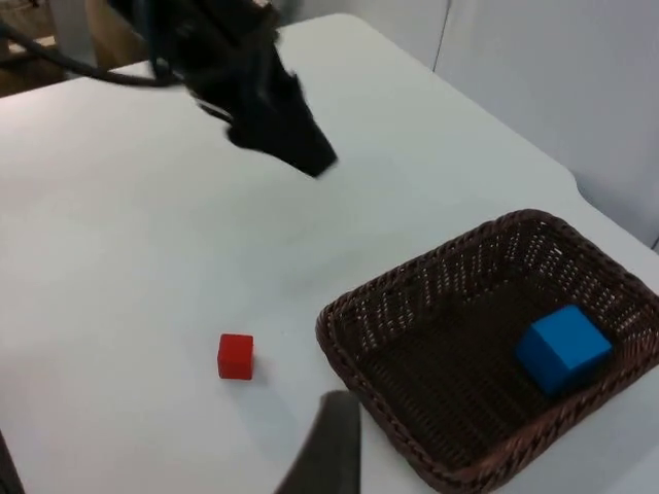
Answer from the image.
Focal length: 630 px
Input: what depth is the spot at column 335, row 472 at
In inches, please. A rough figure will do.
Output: About 3 in.
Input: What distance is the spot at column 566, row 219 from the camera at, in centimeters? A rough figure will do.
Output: Its depth is about 77 cm.
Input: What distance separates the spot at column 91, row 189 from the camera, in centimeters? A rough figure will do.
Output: Estimated at 73 cm.
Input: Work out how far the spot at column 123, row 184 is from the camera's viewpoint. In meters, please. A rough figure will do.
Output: I'd say 0.74 m.
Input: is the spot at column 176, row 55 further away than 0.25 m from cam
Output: Yes.
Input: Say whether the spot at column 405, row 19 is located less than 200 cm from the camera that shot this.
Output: Yes.
